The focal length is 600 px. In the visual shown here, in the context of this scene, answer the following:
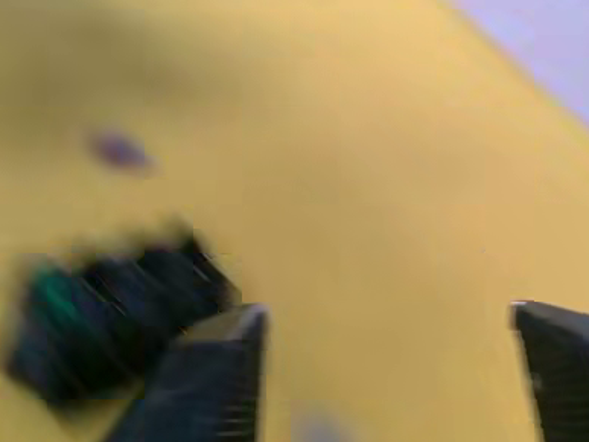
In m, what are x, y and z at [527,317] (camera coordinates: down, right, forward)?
(0.015, 0.037, 0.091)

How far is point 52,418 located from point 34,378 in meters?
0.015

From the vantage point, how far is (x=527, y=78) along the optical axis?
17.52 inches

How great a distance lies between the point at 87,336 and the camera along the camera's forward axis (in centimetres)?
17.7

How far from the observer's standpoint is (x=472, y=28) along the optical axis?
1.574ft

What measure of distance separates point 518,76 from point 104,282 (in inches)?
14.28

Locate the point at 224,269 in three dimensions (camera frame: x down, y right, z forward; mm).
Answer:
(20, -27, 240)

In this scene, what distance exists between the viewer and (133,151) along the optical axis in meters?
0.274

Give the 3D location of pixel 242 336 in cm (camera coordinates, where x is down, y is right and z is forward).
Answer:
(1.5, -0.7, 7.9)

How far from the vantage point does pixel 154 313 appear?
0.619 ft

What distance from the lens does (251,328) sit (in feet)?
0.279

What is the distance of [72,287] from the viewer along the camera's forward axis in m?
0.185

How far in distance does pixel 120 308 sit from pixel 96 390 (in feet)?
0.085

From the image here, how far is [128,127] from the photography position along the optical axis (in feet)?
0.933

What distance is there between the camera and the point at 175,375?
70mm
